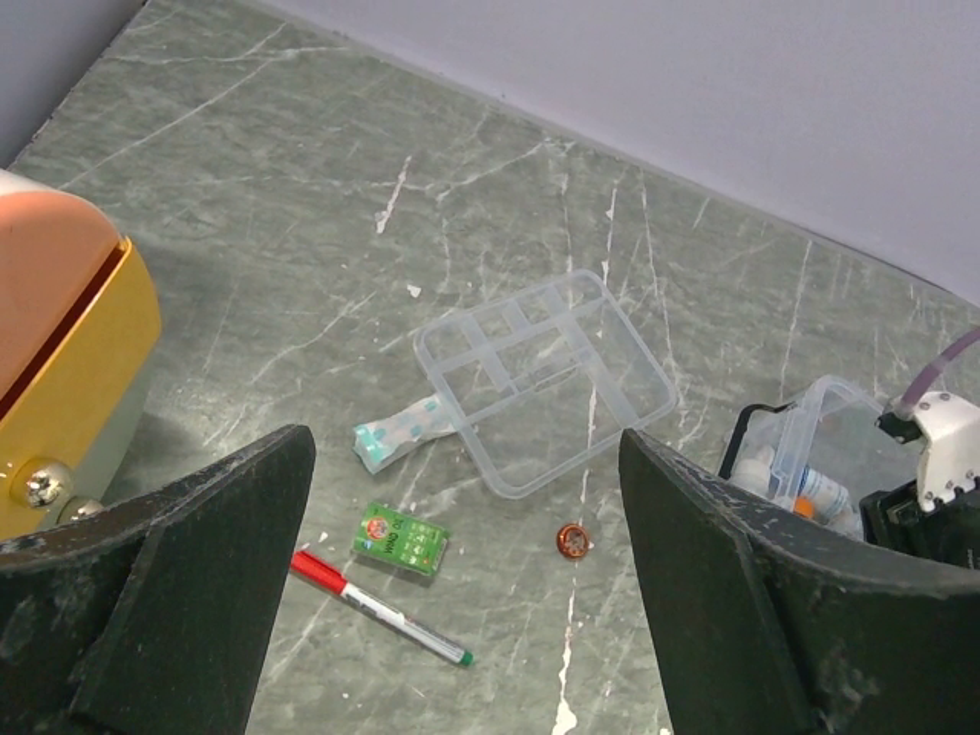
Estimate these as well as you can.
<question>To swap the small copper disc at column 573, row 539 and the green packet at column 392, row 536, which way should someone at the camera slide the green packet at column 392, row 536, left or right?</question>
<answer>Right</answer>
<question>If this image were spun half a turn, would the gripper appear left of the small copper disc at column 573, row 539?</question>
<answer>No</answer>
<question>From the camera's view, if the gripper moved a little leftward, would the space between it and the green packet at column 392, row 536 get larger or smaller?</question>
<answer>Smaller</answer>
